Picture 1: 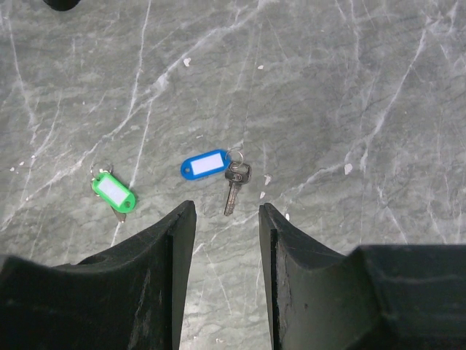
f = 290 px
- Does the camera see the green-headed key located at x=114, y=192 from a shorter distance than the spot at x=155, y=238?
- No.
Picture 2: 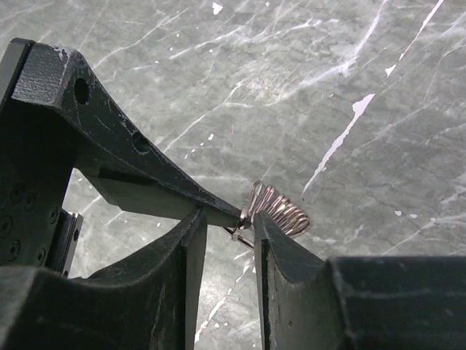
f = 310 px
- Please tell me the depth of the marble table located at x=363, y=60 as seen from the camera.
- The distance from the camera to the marble table located at x=363, y=60 is 10.3 in.
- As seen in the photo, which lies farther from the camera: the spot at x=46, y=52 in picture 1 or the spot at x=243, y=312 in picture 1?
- Of the spot at x=46, y=52 in picture 1 and the spot at x=243, y=312 in picture 1, the one sitting further away is the spot at x=46, y=52 in picture 1.
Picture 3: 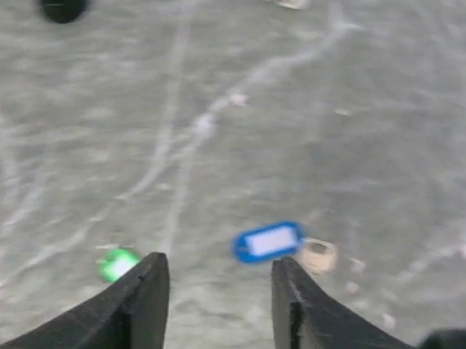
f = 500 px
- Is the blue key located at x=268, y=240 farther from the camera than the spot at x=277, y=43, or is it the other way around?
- Seen from the camera, of the blue key located at x=268, y=240 and the spot at x=277, y=43 the further one is the spot at x=277, y=43.
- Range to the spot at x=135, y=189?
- Along the camera's viewing axis, the spot at x=135, y=189 is 13.7 in out.
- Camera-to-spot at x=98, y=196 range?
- The spot at x=98, y=196 lies at roughly 13.6 in from the camera.
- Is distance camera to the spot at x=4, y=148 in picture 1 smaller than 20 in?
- Yes.
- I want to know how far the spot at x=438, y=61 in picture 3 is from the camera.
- The depth at the spot at x=438, y=61 in picture 3 is 15.4 in.
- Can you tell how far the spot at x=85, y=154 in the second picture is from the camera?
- The camera is separated from the spot at x=85, y=154 in the second picture by 4.4 in.
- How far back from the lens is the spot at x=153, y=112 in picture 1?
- The spot at x=153, y=112 in picture 1 lies at roughly 11.4 in from the camera.
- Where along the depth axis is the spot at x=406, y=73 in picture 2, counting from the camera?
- The spot at x=406, y=73 in picture 2 is at a depth of 9.8 in.
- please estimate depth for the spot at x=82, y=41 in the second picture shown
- Looking through the camera, the spot at x=82, y=41 in the second picture shown is about 14.7 in away.
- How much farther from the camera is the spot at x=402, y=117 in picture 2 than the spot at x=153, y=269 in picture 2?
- The distance from the camera to the spot at x=402, y=117 in picture 2 exceeds that to the spot at x=153, y=269 in picture 2 by 6.6 in.
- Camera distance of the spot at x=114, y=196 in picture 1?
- Along the camera's viewing axis, the spot at x=114, y=196 in picture 1 is 10.8 in out.
